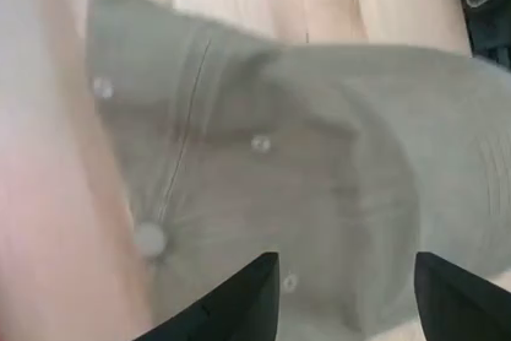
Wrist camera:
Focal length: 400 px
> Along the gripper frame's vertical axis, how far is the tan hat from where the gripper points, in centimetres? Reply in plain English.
1.7 centimetres up in the tool frame.
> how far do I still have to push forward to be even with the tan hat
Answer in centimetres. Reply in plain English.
About 6.6 centimetres, forward only.
